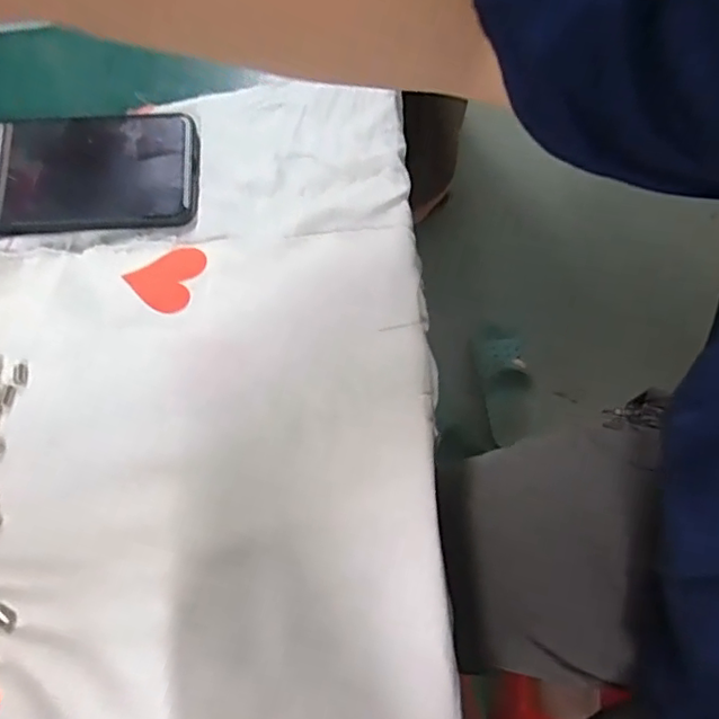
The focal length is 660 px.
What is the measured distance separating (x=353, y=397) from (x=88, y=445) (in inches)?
5.68

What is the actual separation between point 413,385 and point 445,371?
0.769 m

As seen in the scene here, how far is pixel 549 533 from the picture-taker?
46.9 centimetres

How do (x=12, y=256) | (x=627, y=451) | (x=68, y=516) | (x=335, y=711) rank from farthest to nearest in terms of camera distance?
(x=627, y=451) → (x=12, y=256) → (x=68, y=516) → (x=335, y=711)

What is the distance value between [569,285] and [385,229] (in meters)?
0.839

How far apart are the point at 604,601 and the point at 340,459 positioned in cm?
23.3

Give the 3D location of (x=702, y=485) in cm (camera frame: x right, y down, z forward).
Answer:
(12.8, 4.7, 24.4)

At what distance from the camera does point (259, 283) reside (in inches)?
15.01

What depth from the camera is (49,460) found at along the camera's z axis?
1.173 ft

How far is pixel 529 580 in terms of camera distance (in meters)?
0.473

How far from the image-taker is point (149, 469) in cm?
35.3

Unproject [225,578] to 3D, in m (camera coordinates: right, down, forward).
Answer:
(-0.065, 0.107, 0.326)

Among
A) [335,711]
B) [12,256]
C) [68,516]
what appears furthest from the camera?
[12,256]

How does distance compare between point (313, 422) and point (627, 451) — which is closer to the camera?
point (313, 422)

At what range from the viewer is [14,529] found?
0.344 metres

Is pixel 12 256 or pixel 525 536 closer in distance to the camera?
pixel 12 256

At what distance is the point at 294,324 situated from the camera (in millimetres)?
376

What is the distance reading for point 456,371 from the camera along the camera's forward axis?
1116 mm

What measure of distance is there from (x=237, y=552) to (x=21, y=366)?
16.3 centimetres

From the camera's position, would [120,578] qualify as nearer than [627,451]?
Yes

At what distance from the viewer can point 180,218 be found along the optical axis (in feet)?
1.312

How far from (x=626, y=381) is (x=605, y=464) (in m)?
0.715

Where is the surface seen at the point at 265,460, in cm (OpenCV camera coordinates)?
(-4.9, 5.3, 35.1)
